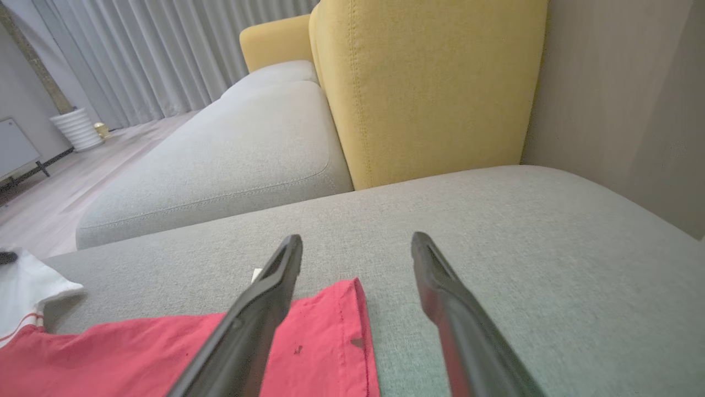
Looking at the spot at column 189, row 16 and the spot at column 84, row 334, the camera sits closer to the spot at column 84, row 334.
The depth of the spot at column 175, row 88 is 312.8cm.
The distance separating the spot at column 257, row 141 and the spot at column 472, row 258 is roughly 55.0cm.
